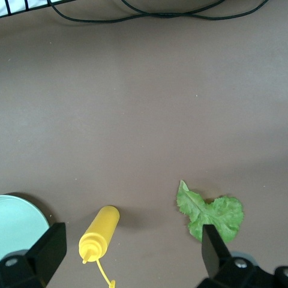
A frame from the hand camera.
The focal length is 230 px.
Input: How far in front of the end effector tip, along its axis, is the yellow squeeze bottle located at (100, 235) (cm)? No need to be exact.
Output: 22
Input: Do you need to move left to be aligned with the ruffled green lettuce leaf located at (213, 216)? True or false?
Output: false
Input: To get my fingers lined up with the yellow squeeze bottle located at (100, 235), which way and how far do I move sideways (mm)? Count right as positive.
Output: -73
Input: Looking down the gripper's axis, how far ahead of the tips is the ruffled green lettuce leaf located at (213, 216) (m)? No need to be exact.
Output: 0.33
